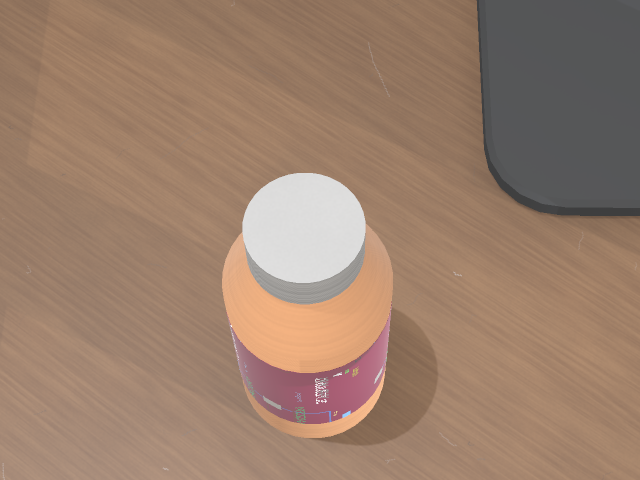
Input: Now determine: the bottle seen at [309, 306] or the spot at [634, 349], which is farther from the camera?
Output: The spot at [634, 349].
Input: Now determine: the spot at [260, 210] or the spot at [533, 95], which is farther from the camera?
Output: The spot at [533, 95].
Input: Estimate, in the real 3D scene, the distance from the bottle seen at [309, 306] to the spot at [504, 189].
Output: 13.1 cm.
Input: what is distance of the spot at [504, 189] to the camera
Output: 40.5 cm.
